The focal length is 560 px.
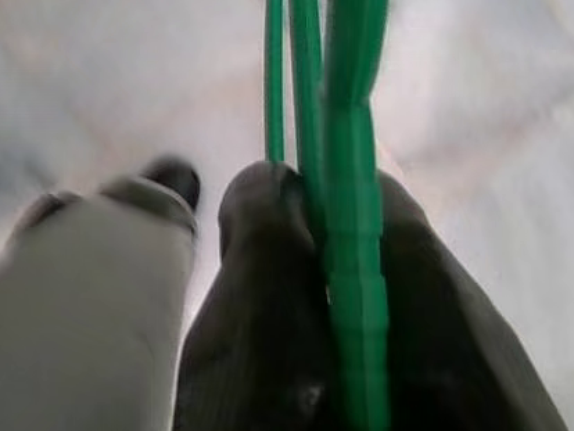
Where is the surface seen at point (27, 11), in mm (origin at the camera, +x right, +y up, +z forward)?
(-279, 219, 570)

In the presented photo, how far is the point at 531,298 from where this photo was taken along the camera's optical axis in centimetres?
67.5

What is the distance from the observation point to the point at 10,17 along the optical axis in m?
0.569

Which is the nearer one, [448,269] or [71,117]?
[448,269]

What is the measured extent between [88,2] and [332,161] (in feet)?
1.975

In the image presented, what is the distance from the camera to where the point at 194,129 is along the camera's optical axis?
60.3cm

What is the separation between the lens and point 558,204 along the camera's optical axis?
669 mm

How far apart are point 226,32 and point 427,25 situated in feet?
0.734

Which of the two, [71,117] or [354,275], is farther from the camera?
[71,117]

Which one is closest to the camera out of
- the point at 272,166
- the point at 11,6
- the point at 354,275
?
the point at 354,275

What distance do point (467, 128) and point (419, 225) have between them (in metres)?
0.614

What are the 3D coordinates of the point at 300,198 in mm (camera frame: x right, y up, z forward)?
(2, 2, 74)

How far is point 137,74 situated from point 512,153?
0.429 meters

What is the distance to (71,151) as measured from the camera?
0.589 metres

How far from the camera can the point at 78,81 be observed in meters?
0.583

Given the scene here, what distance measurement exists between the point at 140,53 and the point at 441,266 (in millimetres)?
582

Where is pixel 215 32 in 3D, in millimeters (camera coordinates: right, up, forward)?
(-78, 199, 598)

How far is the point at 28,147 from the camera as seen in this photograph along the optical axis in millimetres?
582

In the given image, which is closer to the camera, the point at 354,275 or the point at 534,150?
the point at 354,275

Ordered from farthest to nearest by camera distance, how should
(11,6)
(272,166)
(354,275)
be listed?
1. (11,6)
2. (272,166)
3. (354,275)

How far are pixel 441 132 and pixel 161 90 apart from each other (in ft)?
1.034

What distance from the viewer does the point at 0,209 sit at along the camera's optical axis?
1.919ft

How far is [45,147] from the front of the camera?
0.585m
